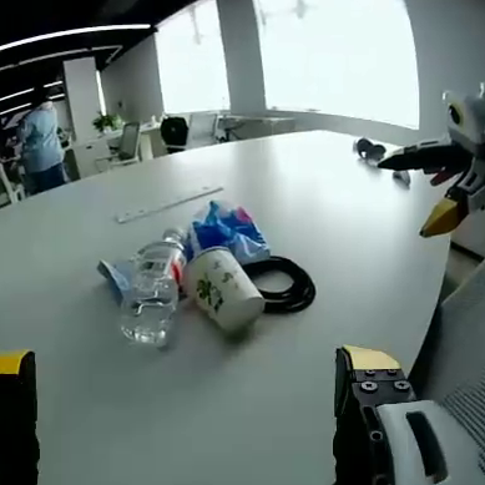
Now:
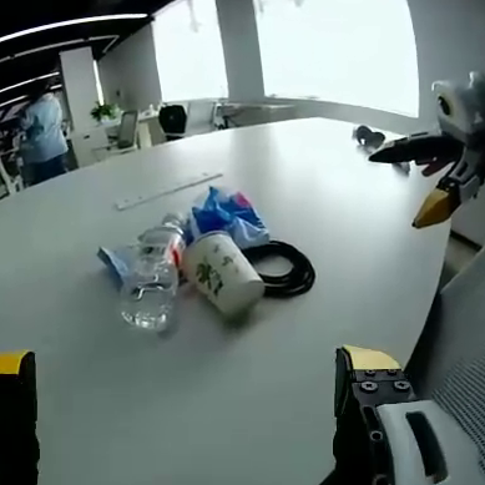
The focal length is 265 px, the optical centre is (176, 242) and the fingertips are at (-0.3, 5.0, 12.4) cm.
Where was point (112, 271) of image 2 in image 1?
[112, 285]
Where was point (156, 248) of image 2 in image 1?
[156, 264]
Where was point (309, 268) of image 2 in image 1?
[310, 284]
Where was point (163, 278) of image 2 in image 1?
[163, 294]
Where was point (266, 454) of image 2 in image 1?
[265, 467]
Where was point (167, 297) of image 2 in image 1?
[167, 312]
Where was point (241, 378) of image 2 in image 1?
[240, 394]
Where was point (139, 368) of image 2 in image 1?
[138, 383]
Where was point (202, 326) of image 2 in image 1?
[202, 341]
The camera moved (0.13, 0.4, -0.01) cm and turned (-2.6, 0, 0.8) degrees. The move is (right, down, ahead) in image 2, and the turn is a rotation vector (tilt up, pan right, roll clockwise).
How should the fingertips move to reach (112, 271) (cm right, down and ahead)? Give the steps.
In image 1: (112, 285)
Lens distortion: small
With the camera's turn undone = (112, 285) rotated by (2.6, 0, -0.8) degrees = (113, 274)
Disparity in y = 274 - 271 = 3 px, too small to triangulate
Depth: about 37.0 cm
Right of the camera: about -9.2 cm
Down from the camera: about 4.2 cm
Offset = (right, down, depth) - fingertips = (-9.2, 4.2, 37.0) - (-0.3, 5.0, 12.4) = (-8.9, -0.8, 24.6) cm
Between the fingers? no
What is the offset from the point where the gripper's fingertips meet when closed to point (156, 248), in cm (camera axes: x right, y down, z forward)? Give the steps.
In image 1: (156, 264)
Lens distortion: small
With the camera's turn undone = (156, 264) rotated by (2.6, 0, -0.8) degrees = (156, 252)
Disparity in y = 252 - 248 = 4 px, too small to triangulate
Depth: about 30.7 cm
Right of the camera = (x - centre x) * depth / focal length = (156 - 176) * 30.7 / 265 = -2.3 cm
Down from the camera = (y - centre y) * depth / focal length = (248 - 242) * 30.7 / 265 = 0.7 cm
Offset = (right, down, depth) - fingertips = (-2.3, 0.7, 30.7) - (-0.3, 5.0, 12.4) = (-2.0, -4.3, 18.3) cm
Between the fingers? no
